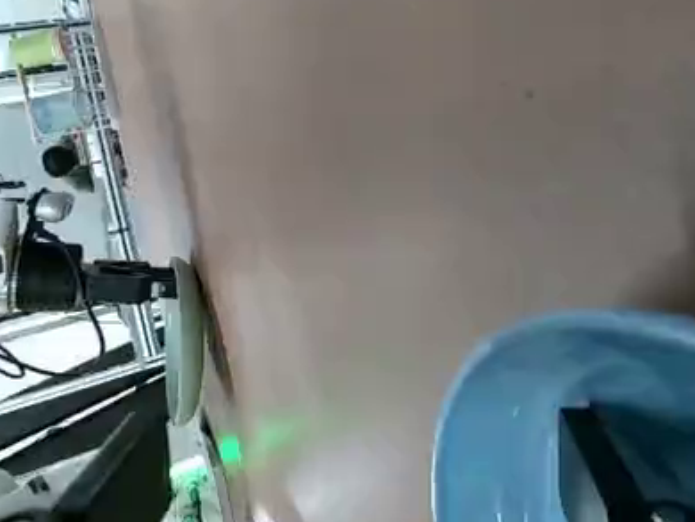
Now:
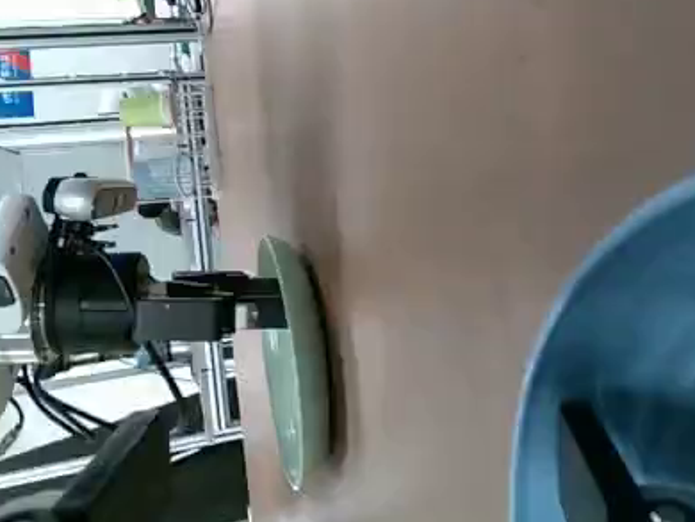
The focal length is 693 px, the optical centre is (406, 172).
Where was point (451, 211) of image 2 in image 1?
[222, 20]
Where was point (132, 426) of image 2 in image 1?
on the gripper
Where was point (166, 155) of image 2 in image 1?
[62, 91]
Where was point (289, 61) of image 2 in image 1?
out of view
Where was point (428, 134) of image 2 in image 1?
out of view
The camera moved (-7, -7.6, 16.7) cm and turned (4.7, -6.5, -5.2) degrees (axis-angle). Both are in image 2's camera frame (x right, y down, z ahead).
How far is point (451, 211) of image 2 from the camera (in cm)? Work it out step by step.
In image 1: (222, 20)
Lens distortion: small
Without the rotation = (222, 20) rotated by (-4.7, 6.5, 5.2) degrees = (317, 69)
Parallax in y = 69 - 211 = -142 px
Pixels from centre = 69 - 172 = -103 px
Depth = (focal length * move down - pixels from centre * move ahead) / parallax = (693 * (-7.6) - (-103) * 16.7) / (-142) = (-5266.8 - (-1720.1)) / (-142) = -3546.7 / (-142) = 25.0 cm
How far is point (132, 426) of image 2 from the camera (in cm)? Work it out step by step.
In image 1: it moves with the camera, so can't triangulate
Depth ~ 13.0 cm
